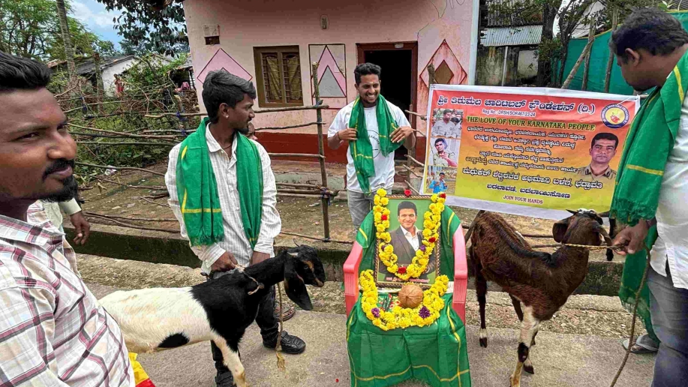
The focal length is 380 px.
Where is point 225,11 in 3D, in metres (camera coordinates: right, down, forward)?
(-2.11, -3.29, 7.07)

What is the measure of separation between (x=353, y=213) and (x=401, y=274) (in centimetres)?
109

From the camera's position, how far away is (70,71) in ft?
30.9

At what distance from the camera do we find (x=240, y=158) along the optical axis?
8.02 ft

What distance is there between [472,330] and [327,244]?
1755mm

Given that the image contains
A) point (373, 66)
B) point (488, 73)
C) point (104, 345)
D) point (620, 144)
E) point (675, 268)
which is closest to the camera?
point (104, 345)

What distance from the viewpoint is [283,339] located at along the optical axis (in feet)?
10.3

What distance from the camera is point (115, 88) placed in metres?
12.7

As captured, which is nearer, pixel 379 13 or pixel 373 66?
pixel 373 66

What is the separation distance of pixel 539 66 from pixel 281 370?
12884 millimetres

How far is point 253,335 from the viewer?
335 cm

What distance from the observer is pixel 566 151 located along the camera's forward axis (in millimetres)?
2996

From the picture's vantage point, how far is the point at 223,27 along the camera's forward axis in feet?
23.7

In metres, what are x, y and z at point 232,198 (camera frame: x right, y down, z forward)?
(-0.69, 0.03, 2.48)

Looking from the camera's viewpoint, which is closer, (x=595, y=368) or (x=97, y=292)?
(x=595, y=368)

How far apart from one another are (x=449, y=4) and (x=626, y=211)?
5097 millimetres

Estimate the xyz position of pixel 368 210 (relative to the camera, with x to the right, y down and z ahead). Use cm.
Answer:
(26, 17, 393)

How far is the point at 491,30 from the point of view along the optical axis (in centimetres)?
1989

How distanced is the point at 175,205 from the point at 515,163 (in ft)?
8.62

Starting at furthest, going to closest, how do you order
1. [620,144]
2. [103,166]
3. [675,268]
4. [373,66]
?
[103,166]
[373,66]
[620,144]
[675,268]

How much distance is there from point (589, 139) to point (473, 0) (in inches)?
146

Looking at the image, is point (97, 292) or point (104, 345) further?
point (97, 292)

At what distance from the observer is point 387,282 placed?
2.93m
